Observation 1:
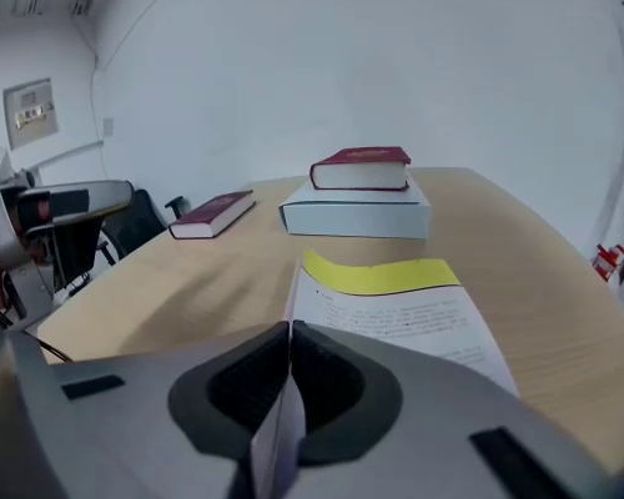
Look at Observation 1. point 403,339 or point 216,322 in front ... point 403,339
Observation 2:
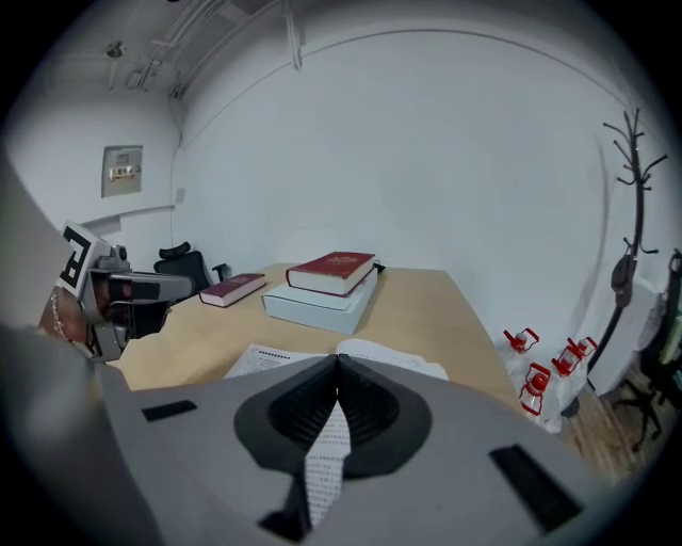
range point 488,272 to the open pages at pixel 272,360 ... 89 cm
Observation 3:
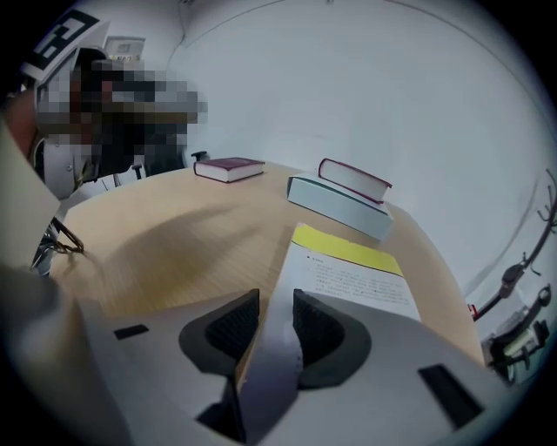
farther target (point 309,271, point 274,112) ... point 274,112
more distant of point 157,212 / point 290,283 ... point 157,212
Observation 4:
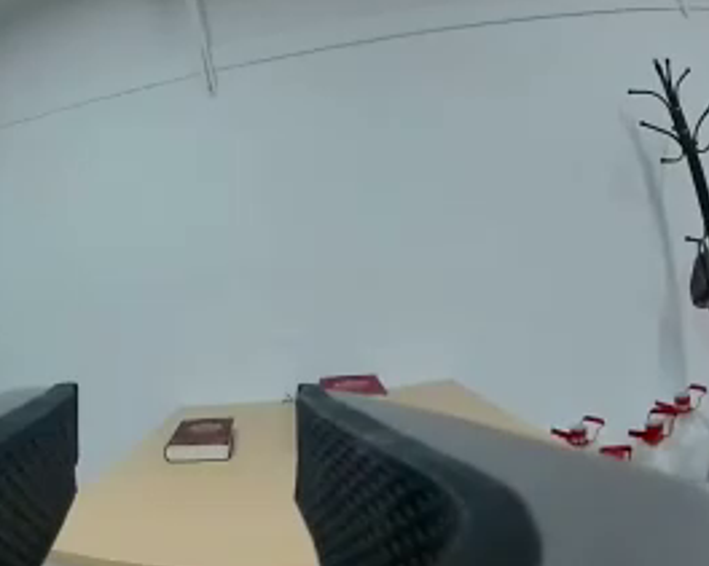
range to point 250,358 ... 147 cm
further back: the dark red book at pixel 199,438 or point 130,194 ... point 130,194
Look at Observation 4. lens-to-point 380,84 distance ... 157 cm
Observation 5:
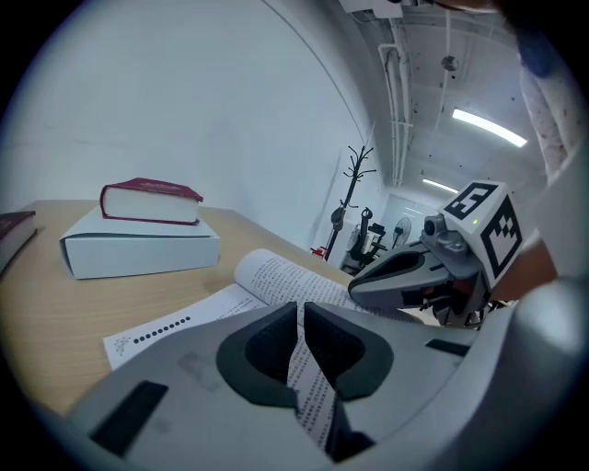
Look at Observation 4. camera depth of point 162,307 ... 143 cm
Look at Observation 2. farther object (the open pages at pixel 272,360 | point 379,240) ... point 379,240
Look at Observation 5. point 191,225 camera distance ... 21 cm
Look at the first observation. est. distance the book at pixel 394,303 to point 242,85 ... 97 cm
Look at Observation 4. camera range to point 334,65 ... 155 cm
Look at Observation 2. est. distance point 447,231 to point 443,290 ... 30 cm
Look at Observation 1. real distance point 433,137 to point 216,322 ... 83 cm
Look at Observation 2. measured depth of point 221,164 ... 94 cm
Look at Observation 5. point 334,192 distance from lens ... 164 cm
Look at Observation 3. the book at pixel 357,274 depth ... 15 cm
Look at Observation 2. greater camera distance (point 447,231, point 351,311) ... point 447,231
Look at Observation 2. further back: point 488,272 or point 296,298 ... point 488,272
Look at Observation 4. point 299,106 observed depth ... 152 cm
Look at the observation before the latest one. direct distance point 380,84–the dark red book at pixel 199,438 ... 142 cm
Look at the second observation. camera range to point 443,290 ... 48 cm
